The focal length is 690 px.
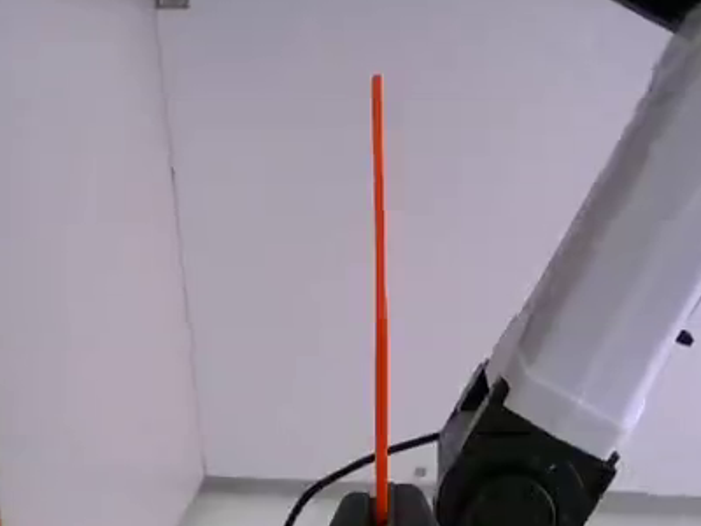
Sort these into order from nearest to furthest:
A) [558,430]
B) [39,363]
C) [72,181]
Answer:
[558,430], [39,363], [72,181]

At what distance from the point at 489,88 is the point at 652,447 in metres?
0.50

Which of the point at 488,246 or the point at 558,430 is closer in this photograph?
the point at 558,430

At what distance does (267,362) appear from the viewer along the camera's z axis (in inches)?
35.30

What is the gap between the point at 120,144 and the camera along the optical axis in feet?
2.30

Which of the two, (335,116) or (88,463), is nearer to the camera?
(88,463)

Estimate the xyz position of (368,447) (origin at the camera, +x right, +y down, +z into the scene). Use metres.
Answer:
(0.025, 0.250, 0.925)

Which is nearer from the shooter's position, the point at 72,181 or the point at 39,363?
the point at 39,363

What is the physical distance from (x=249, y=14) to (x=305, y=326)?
1.231 feet

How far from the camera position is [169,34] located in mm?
785

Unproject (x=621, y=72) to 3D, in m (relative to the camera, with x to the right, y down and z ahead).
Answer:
(0.298, -0.209, 0.744)

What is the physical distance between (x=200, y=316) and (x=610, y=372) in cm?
69.2

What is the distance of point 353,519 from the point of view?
0.08 m

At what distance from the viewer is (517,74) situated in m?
0.76

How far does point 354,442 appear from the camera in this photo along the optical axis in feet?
3.03

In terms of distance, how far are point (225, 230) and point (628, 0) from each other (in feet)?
2.03

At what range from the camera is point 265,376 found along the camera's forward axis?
904 millimetres

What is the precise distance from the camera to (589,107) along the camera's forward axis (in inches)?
29.84

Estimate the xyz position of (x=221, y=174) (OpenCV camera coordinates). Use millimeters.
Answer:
(-152, -105, 825)

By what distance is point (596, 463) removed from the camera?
258 mm

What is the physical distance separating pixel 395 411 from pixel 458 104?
0.40 metres

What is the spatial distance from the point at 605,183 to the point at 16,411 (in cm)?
47.0

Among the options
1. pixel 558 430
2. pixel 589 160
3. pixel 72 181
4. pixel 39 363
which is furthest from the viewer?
pixel 589 160
